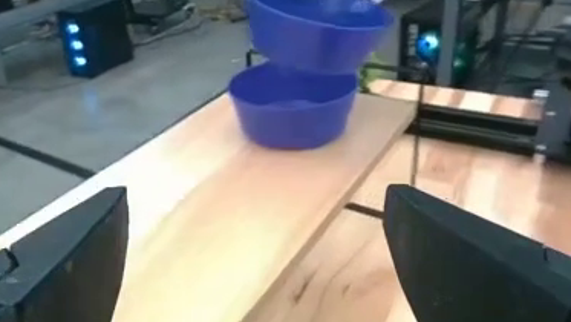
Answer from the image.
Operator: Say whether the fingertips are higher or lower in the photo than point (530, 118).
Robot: The fingertips are lower in the photo.
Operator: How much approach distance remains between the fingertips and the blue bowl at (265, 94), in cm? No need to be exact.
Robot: The blue bowl at (265, 94): 38 centimetres.
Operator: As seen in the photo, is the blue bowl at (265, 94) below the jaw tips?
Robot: No.
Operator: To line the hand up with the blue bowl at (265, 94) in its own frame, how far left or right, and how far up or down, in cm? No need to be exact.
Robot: It's 4 centimetres to the right and 9 centimetres down in the gripper's frame.
